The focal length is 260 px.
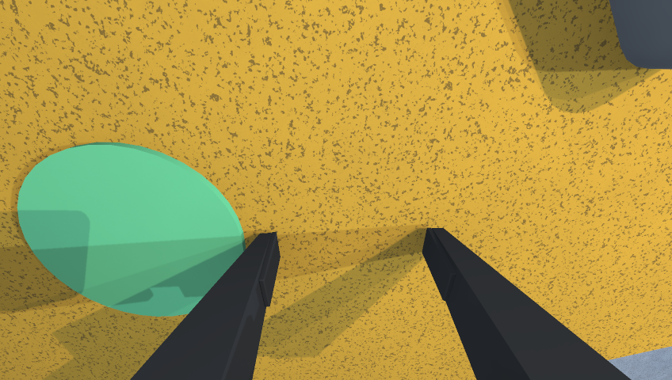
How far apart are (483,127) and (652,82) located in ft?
0.231

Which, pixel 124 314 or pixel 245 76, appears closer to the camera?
pixel 245 76

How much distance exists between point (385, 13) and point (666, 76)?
0.121 metres

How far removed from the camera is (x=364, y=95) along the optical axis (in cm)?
10.7

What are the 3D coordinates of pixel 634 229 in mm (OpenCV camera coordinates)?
(162, 21, 143)

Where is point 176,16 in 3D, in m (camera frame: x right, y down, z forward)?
(-0.056, -0.061, 0.093)

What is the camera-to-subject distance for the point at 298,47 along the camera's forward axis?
0.324 feet

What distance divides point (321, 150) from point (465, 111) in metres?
0.064

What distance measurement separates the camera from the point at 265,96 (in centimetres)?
10.6

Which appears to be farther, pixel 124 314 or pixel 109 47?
pixel 124 314

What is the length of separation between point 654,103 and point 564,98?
4.1 cm

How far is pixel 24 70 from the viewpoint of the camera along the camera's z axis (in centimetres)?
9.8

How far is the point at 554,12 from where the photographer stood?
9.7 cm

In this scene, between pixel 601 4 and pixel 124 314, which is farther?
pixel 124 314

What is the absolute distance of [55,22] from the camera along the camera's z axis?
0.092m

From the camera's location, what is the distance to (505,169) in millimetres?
124

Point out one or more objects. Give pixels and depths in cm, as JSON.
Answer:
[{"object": "coaster", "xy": [129, 227], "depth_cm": 12.4}]

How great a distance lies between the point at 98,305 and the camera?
0.492 feet
